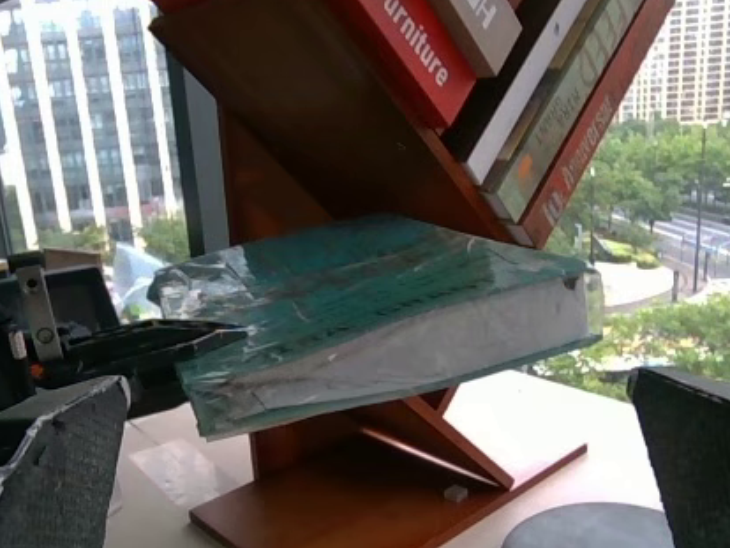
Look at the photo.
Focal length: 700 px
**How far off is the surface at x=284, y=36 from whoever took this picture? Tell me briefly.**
Approximately 375 millimeters.

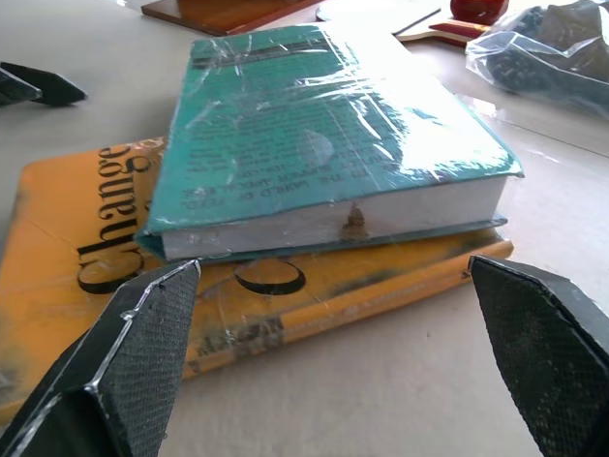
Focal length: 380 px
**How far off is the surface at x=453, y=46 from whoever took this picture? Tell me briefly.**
Approximately 385 millimeters.

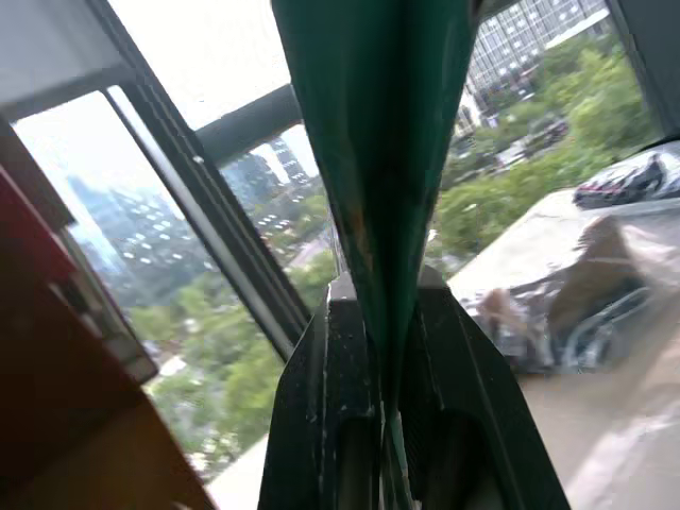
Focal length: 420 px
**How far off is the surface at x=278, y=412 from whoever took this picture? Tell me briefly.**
Approximately 61 millimeters.

